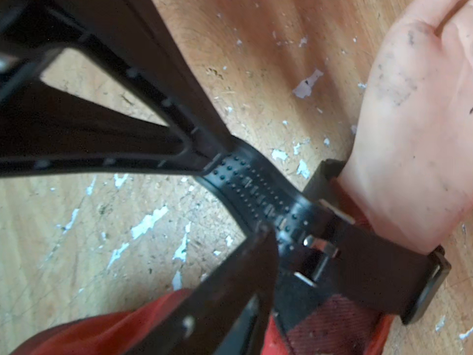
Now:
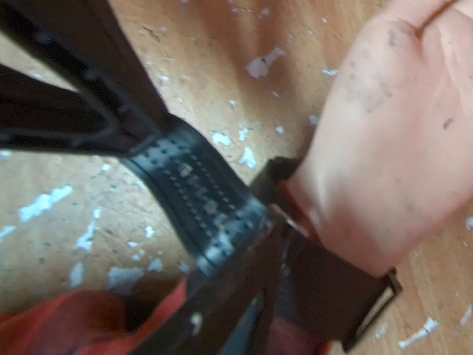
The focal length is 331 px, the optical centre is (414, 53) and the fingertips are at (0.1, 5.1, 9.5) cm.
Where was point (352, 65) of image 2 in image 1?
[379, 67]
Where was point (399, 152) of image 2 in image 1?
[430, 138]
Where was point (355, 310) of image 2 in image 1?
[409, 285]
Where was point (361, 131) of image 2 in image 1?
[393, 123]
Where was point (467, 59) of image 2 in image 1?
out of view
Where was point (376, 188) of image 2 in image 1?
[413, 172]
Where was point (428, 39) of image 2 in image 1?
[446, 35]
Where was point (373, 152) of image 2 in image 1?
[406, 140]
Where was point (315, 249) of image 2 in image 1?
[362, 234]
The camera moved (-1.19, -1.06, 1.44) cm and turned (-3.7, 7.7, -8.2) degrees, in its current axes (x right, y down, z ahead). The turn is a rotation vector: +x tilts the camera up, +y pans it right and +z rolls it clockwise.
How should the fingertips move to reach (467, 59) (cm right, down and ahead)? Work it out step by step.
Same point in image 1: out of view, so can't triangulate
Depth: about 15.5 cm
Right of the camera = (x - centre x) * depth / focal length = (467 - 414) * 15.5 / 331 = 2.5 cm
Down from the camera = (y - centre y) * depth / focal length = (59 - 53) * 15.5 / 331 = 0.3 cm
Offset = (right, down, depth) - fingertips = (2.5, 0.3, 15.5) - (0.1, 5.1, 9.5) = (2.4, -4.8, 6.0) cm
Between the fingers? no
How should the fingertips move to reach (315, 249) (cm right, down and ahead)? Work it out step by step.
Same point in image 1: (362, 234)
Lens distortion: small
With the camera's turn undone = (362, 234) rotated by (3.7, -7.7, 8.2) degrees = (293, 201)
Parallax in y = 201 - 249 = -48 px
Pixels from centre = 201 - 53 = 148 px
Depth = (focal length * move down - pixels from centre * move ahead) / parallax = (331 * (-1.06) - 148 * 1.44) / (-48) = (-350.86 - 213.12) / (-48) = -563.98 / (-48) = 11.7 cm
Right of the camera: about -3.5 cm
Down from the camera: about 6.4 cm
Offset = (right, down, depth) - fingertips = (-3.5, 6.4, 11.7) - (0.1, 5.1, 9.5) = (-3.6, 1.3, 2.2) cm
Between the fingers? no
